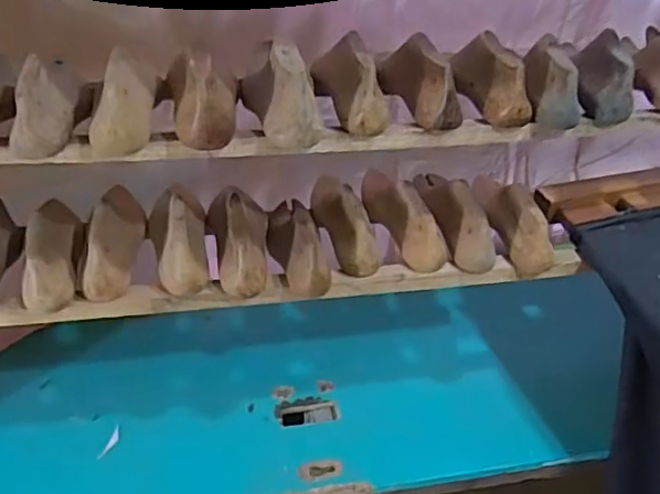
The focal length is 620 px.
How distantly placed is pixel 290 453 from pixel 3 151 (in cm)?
53.4

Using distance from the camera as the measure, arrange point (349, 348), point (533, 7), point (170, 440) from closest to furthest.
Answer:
point (170, 440)
point (349, 348)
point (533, 7)

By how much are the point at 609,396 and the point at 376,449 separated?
0.34m

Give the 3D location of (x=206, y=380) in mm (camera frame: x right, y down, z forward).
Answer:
(-189, 206, 960)

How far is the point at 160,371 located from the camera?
0.97 meters

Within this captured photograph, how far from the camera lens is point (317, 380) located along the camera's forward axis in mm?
971

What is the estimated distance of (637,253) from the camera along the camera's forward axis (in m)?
0.81

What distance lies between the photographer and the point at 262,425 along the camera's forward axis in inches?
35.75

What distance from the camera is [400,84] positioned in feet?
2.46

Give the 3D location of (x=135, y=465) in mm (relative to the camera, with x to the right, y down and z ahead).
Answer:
(-264, 297, 846)

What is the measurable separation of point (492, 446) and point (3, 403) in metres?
0.70

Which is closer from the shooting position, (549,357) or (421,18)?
(549,357)

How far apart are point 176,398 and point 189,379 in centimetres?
3.7

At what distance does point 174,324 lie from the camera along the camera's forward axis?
1.04m

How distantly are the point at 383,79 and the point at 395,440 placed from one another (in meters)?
0.50

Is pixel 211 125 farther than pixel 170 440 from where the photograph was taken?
No

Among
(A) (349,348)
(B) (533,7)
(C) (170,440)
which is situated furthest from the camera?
(B) (533,7)

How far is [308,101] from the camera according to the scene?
2.049 ft

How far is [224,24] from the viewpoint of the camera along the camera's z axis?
923 mm

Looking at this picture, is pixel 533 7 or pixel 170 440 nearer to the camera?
pixel 170 440

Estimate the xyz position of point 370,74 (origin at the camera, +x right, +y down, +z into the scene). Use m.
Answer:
(0.042, -0.181, 0.654)

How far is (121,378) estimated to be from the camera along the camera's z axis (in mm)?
952

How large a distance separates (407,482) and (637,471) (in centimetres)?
32.5
